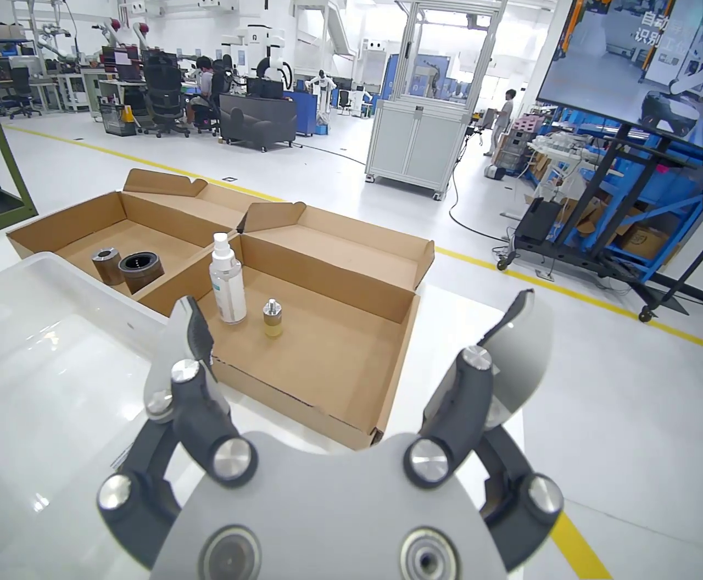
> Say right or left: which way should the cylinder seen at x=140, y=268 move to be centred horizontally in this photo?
right
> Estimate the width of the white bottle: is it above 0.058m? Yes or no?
no
